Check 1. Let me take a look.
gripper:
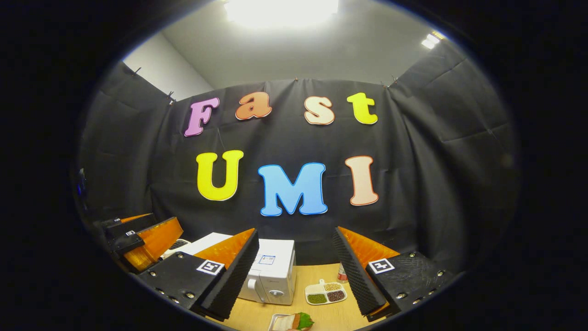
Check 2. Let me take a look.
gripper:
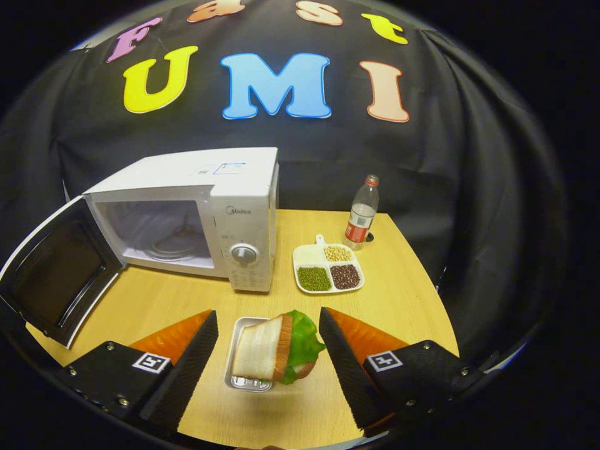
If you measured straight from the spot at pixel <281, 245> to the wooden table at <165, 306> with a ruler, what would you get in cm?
33.7 cm

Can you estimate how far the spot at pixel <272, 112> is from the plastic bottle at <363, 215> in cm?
43.1 cm

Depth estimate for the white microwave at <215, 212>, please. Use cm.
25.1 cm

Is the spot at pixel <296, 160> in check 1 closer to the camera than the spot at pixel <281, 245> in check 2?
no

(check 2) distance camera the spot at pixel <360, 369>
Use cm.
6.7 cm

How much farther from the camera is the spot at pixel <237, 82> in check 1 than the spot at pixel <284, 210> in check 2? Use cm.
99.8 cm

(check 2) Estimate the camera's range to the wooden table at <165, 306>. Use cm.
31.1 cm

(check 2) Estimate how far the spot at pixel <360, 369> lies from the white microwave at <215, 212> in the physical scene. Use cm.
25.3 cm

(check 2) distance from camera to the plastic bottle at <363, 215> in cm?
47.4 cm

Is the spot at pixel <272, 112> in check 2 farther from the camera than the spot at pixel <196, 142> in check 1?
no

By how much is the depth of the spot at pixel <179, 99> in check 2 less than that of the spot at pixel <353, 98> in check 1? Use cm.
37.8 cm

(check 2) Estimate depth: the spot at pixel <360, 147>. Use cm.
60.7 cm

